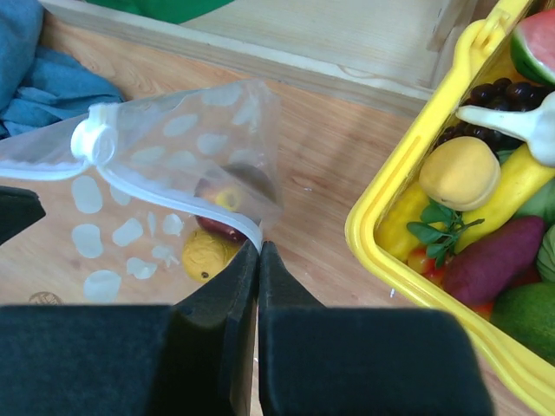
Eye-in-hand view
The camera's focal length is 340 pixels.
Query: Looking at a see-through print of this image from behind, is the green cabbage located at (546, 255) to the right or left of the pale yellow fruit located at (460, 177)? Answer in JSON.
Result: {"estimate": "left"}
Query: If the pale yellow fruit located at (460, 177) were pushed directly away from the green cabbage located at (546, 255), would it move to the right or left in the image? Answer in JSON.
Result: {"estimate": "left"}
